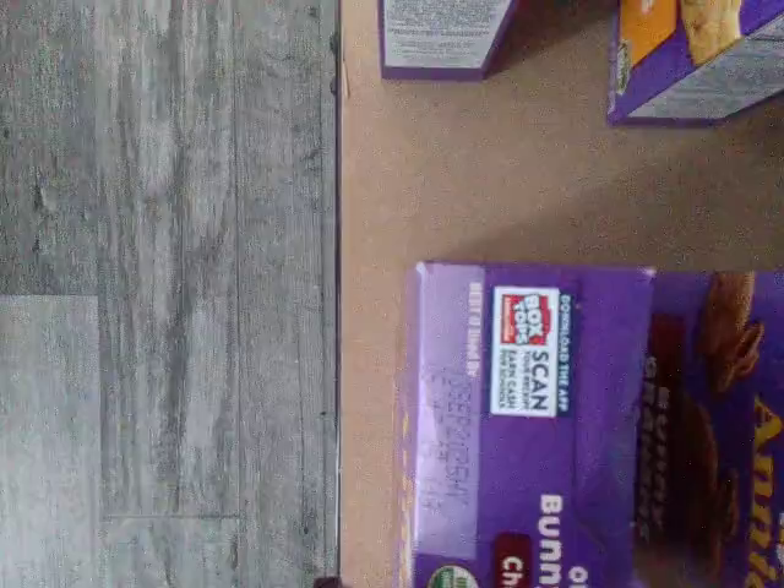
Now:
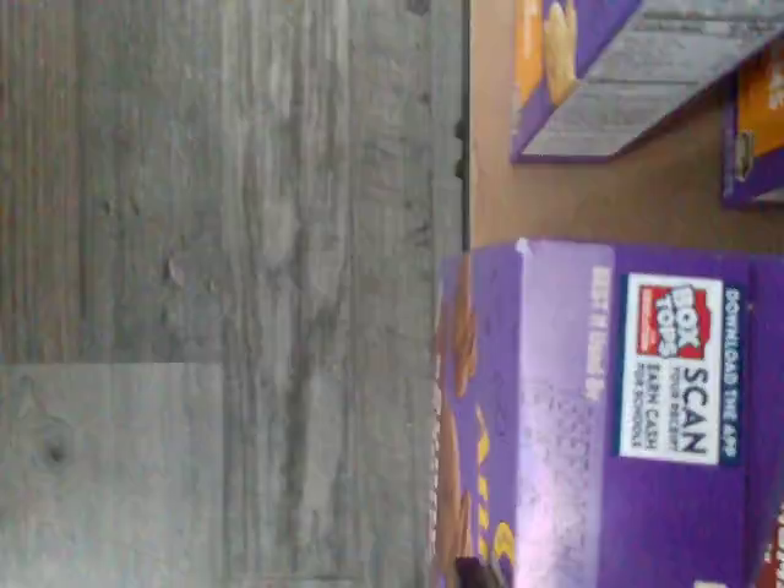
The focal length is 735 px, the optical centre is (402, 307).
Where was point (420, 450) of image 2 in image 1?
[309, 386]
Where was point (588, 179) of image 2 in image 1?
[465, 96]
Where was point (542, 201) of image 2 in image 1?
[416, 119]
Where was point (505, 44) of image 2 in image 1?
out of view
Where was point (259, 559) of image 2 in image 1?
[140, 497]
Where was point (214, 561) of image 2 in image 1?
[94, 500]
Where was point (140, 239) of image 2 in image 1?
[9, 163]
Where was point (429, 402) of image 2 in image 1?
[318, 337]
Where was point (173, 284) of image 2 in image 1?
[45, 213]
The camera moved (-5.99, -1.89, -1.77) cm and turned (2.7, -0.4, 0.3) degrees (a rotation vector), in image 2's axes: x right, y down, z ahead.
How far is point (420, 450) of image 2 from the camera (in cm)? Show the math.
Same point in image 1: (309, 386)
Lens distortion: small
With the camera's turn undone = (309, 386) rotated by (-2.7, 0.4, -0.3) degrees = (314, 422)
Shift in x = 314 - 420 = -106 px
Pixels from centre = 314 - 402 = -88 px
Depth = (focal length · move right - pixels from centre · move ahead) / shift = (735 · (-5.99) - (-88) · (-1.77)) / (-106) = (-4402.65 - 155.76) / (-106) = -4558.41 / (-106) = 43.0 cm
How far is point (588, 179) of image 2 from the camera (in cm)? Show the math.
Same point in image 1: (465, 96)
Lens distortion: small
With the camera's turn undone = (465, 96) rotated by (-2.7, 0.4, -0.3) degrees = (468, 133)
Shift in x = 468 - 588 = -120 px
Pixels from centre = 468 - 402 = 66 px
Depth = (focal length · move right - pixels from centre · move ahead) / shift = (735 · (-5.99) - 66 · (-1.77)) / (-120) = (-4402.65 - (-116.82)) / (-120) = -4285.83 / (-120) = 35.7 cm
